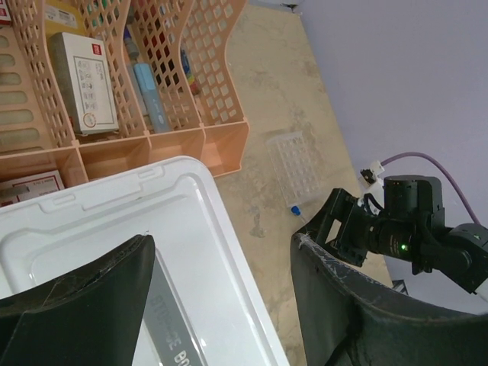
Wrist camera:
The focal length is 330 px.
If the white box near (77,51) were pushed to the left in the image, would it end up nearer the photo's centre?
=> no
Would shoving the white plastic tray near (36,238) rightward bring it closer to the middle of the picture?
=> yes
